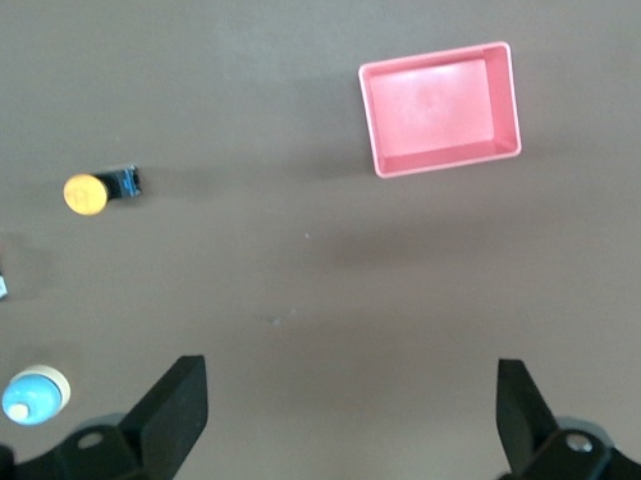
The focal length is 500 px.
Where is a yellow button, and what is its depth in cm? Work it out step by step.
Pixel: (86, 195)
Opposite edges: (64, 194), (106, 194)
Size in pixels = 106 - 64 = 42 px
Actual size ~ 3.8 cm
Distance = focal length * actual size / size in pixels = 500 * 3.8 / 42 = 45.2 cm
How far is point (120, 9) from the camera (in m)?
0.509
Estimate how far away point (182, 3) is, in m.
0.510
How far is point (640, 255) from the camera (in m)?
0.584
